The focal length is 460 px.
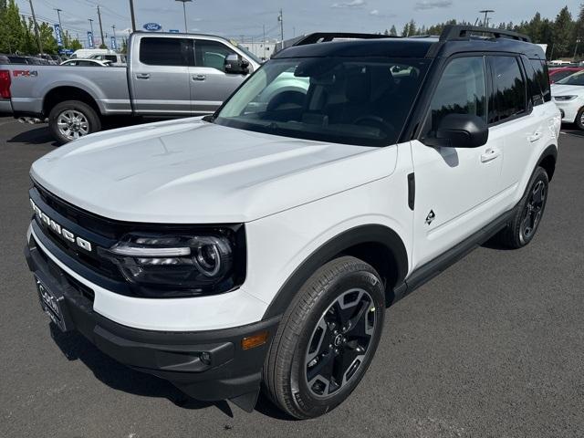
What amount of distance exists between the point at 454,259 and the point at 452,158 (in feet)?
2.46

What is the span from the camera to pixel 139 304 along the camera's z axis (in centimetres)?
173

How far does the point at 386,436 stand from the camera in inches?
86.6

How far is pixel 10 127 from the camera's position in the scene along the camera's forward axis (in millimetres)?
11789

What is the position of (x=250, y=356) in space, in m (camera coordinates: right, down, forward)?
(-0.17, 0.55, 1.84)

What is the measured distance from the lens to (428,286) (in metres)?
3.68

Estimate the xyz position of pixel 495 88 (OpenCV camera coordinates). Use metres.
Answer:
(1.48, -0.95, 3.33)

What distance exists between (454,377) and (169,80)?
25.2 feet

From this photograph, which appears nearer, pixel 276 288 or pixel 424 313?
pixel 276 288

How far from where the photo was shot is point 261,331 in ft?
5.92

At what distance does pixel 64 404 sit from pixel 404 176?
6.93ft

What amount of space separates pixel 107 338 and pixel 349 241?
109 centimetres

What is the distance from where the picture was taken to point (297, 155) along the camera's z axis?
2.27m

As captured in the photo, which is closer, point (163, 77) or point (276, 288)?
point (276, 288)

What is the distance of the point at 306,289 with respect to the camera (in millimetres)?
1971

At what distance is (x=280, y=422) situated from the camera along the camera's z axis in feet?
7.51

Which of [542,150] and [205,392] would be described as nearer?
[205,392]

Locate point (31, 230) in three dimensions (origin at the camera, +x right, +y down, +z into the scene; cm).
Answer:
(-146, 6, 256)

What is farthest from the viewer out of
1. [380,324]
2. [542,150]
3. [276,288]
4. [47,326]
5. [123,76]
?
[123,76]

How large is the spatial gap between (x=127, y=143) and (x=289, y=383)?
1.66 meters

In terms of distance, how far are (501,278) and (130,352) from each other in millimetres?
3146

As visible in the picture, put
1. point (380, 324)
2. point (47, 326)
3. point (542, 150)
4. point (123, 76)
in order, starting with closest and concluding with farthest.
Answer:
point (380, 324), point (47, 326), point (542, 150), point (123, 76)

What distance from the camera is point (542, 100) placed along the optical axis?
421cm
